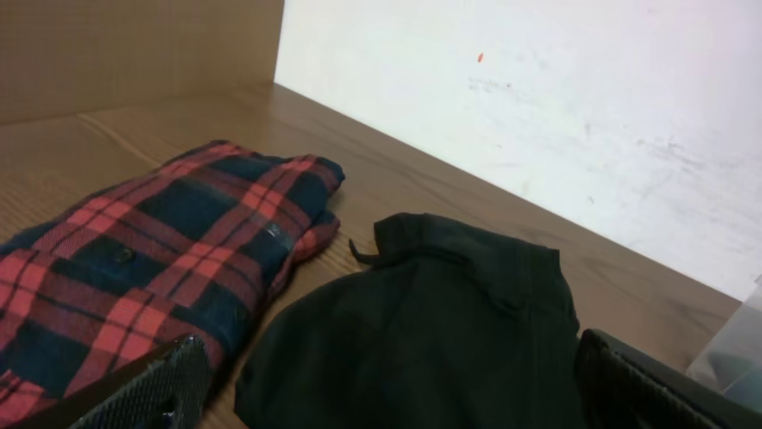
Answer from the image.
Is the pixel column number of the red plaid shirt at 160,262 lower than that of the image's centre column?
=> yes
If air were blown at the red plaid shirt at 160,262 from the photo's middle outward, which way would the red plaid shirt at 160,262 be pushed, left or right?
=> left
